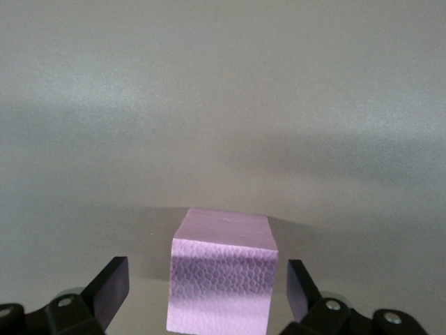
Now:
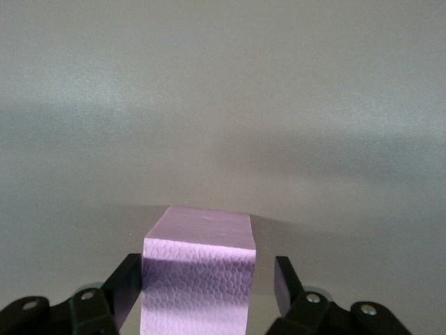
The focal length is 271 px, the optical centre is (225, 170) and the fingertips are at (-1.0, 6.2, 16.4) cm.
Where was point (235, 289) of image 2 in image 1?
[257, 287]
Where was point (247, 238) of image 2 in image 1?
[268, 239]
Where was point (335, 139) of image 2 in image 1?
[350, 145]
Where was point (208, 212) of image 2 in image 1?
[227, 214]
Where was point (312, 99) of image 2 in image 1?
[328, 106]
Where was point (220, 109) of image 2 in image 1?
[226, 110]
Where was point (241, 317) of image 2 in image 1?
[263, 314]
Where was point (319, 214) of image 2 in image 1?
[333, 217]
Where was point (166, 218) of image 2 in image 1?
[189, 220]
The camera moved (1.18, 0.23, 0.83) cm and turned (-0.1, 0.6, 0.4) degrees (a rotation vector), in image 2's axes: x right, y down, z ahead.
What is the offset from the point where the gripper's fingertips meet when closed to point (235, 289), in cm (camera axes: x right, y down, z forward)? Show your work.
Same point in image 1: (257, 287)
Lens distortion: small
Corrected for the turn = (257, 287) rotated by (0.1, -0.6, -0.4) degrees = (255, 286)
Disparity in x = 255 - 235 = 20 px
Pixels from centre = 255 - 225 = 30 px
Depth = (focal length * move right - pixels from centre * move ahead) / disparity = (271 * 1.18 - 30 * 0.83) / 20 = (319.78 - 24.9) / 20 = 294.88 / 20 = 14.7 cm
Right of the camera = (x - centre x) * depth / focal length = (235 - 225) * 14.7 / 271 = 0.5 cm
Down from the camera = (y - centre y) * depth / focal length = (289 - 170) * 14.7 / 271 = 6.5 cm
From the fingertips = (right, down, depth) - fingertips = (0.5, 6.5, 14.7) - (-1.0, 6.2, 16.4) = (1.5, 0.3, -1.7) cm
Between the fingers? yes
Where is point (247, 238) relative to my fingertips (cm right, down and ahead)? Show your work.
Same point in image 1: (268, 239)
Lens distortion: small
Corrected for the turn = (268, 239) rotated by (0.1, -0.6, -0.4) degrees = (266, 238)
Disparity in x = 266 - 247 = 19 px
Pixels from centre = 266 - 225 = 41 px
Depth = (focal length * move right - pixels from centre * move ahead) / disparity = (271 * 1.18 - 41 * 0.83) / 19 = (319.78 - 34.03) / 19 = 285.75 / 19 = 15.0 cm
Right of the camera = (x - centre x) * depth / focal length = (247 - 225) * 15.0 / 271 = 1.2 cm
Down from the camera = (y - centre y) * depth / focal length = (238 - 170) * 15.0 / 271 = 3.8 cm
From the fingertips = (right, down, depth) - fingertips = (1.2, 3.8, 15.0) - (-1.0, 6.2, 16.4) = (2.2, -2.4, -1.4) cm
Between the fingers? no
